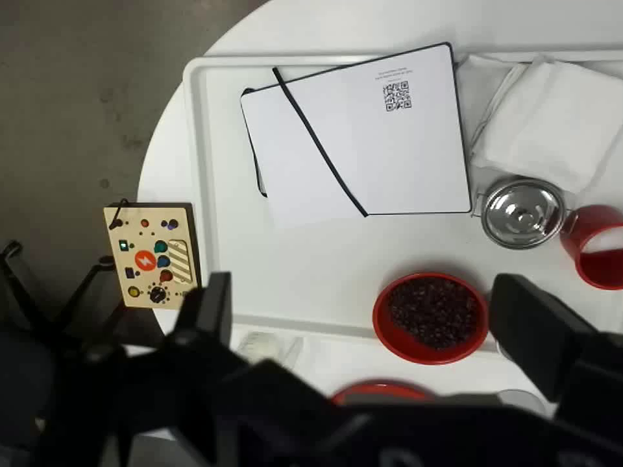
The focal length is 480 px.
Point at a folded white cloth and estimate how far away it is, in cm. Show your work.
Location: (563, 120)
Opposite edges: (502, 96), (606, 153)
Span in pixels = sqrt((606 - 502)^2 + (153 - 96)^2) = 119 px
Physical span ≈ 14.9 cm
Depth = focal length * physical span / span in pixels = 480 * 14.9 / 119 = 60.1 cm
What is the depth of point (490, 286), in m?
0.73
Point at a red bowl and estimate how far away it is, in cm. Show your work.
Location: (430, 318)
Opposite edges: (430, 272), (430, 364)
Span in pixels = 364 - 272 = 92 px
Physical span ≈ 14.6 cm
Depth = focal length * physical span / span in pixels = 480 * 14.6 / 92 = 76.2 cm
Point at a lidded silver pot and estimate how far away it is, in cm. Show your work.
Location: (524, 212)
Opposite edges: (517, 249), (528, 177)
Span in pixels = sqrt((528 - 517)^2 + (249 - 177)^2) = 73 px
Physical span ≈ 10.5 cm
Depth = focal length * physical span / span in pixels = 480 * 10.5 / 73 = 69.0 cm
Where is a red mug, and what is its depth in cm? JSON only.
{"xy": [610, 250], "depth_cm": 65.3}
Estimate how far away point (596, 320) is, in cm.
71.3
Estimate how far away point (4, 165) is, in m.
1.77
